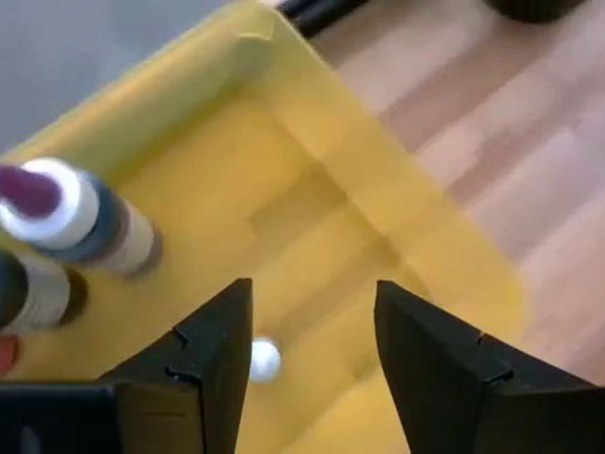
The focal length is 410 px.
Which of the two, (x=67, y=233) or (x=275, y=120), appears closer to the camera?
(x=67, y=233)

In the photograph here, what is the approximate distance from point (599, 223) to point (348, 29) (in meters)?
0.193

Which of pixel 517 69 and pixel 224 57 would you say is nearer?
pixel 224 57

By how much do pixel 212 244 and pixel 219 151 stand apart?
0.180 feet

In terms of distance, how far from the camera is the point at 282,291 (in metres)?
0.224

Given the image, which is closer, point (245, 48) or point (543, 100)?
point (245, 48)

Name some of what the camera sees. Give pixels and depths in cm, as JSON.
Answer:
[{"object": "tray", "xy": [470, 266], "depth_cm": 23.6}]

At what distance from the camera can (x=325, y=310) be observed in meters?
0.224

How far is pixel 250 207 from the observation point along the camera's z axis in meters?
0.232

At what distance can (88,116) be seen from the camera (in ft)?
0.608

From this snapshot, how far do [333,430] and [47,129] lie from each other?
8.01 inches

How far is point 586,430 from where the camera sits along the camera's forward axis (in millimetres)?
40

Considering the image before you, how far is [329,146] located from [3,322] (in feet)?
0.580

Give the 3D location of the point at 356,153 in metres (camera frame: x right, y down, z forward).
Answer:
(0.028, -0.039, 0.218)

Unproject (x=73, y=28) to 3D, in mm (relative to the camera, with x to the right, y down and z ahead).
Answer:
(-143, -124, 247)

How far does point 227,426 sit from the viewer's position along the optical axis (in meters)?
0.080

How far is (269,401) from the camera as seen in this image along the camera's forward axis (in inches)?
8.30

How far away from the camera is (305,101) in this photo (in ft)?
0.725
